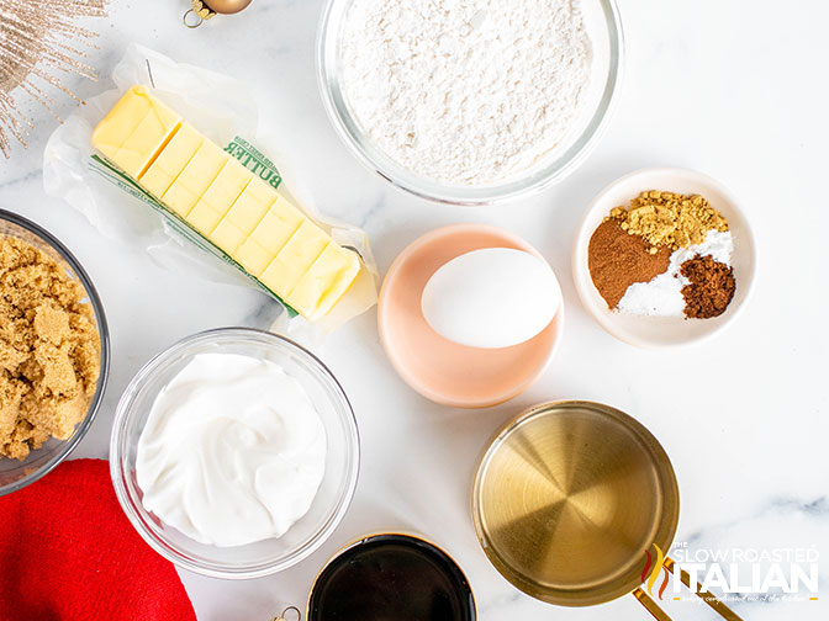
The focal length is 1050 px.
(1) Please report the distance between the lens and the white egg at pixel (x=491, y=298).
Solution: 41.0 centimeters
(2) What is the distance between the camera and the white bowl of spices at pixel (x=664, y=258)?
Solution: 44.1 centimeters
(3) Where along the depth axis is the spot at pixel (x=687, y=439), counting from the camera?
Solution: 46.9 centimeters
